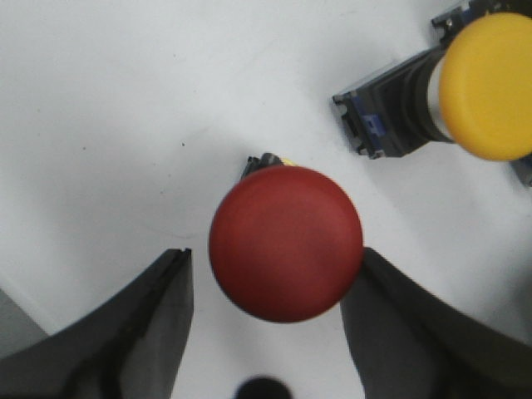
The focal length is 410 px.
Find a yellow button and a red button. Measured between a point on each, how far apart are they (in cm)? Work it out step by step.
Yellow button: at (486, 71), depth: about 10.5 cm
Red button: at (285, 244), depth: about 10.2 cm
Gap in the image plane: about 6.8 cm
Depth gap = 10.5 - 10.2 = 0.3 cm
Straight-line distance = sqrt(gap in the image plane^2 + depth gap^2) = sqrt(6.8^2 + 0.3^2) = 6.8 cm
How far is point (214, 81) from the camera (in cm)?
16.6
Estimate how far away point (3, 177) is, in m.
0.15
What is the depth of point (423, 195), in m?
0.19
